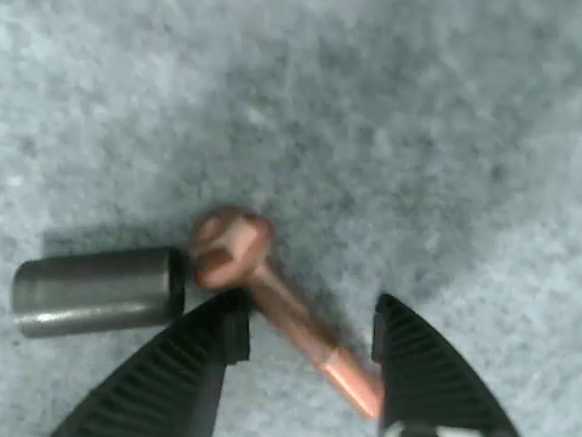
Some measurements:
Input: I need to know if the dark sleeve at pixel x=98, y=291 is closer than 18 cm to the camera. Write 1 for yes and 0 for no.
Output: 1
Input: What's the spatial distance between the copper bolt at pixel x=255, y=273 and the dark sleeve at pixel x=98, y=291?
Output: 3.7 cm
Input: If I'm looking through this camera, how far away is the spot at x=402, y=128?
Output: 10.3 cm
